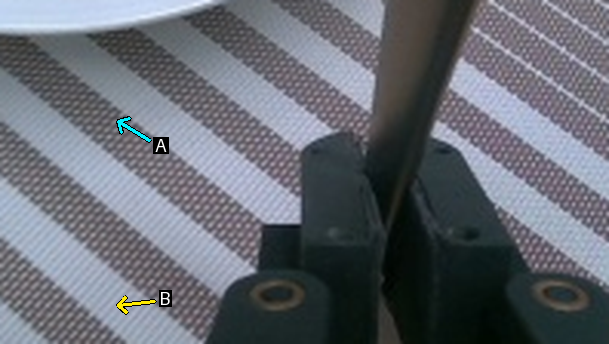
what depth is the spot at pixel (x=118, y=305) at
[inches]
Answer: 6.7 inches
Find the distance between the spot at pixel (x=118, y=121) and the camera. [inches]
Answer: 7.3 inches
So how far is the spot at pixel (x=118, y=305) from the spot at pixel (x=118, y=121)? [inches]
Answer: 2.0 inches
